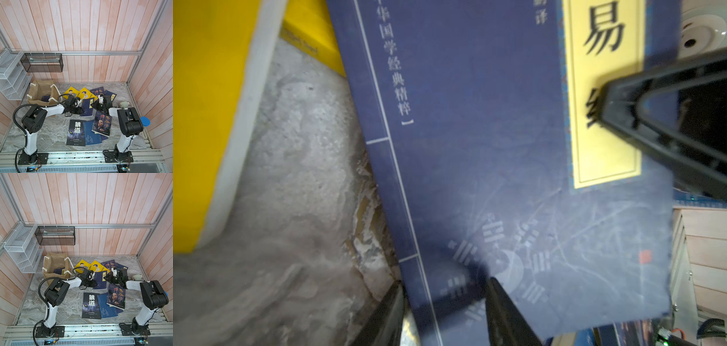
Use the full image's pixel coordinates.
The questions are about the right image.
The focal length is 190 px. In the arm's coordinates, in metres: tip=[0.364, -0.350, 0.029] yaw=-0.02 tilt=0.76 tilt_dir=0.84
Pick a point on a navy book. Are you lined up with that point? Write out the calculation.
Navy book: pixel (488, 164)
Where the gripper would land if it went straight down: (445, 286)
Gap right in the image ≈ 0.009 m
Gap up in the image ≈ 0.054 m
Image right, in the arm's axes = (cos(yaw), sin(yaw)) = (cos(-0.02), sin(-0.02)) = (1.000, -0.020)
Image up, in the arm's axes = (-sin(yaw), cos(yaw)) = (0.020, 1.000)
Move = gap right · image right + gap up · image up = 0.009 · (1.000, -0.020) + 0.054 · (0.020, 1.000) = (0.010, 0.054) m
Goal = tip + move = (0.364, -0.350) + (0.010, 0.054) = (0.374, -0.296) m
Length of the move = √(0.010² + 0.054²) = 0.055 m
Lined up (within 0.02 m)? 0.055 ≥ 0.02, so no
